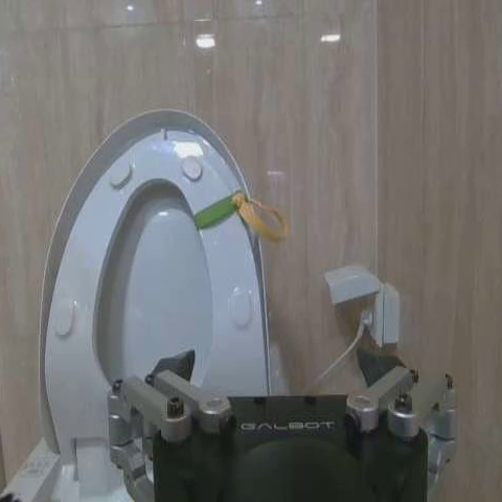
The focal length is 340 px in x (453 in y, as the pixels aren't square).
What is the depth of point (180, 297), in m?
0.639
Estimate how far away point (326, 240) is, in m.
0.906
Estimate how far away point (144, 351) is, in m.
0.628
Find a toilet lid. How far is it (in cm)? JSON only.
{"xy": [153, 281], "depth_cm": 64.6}
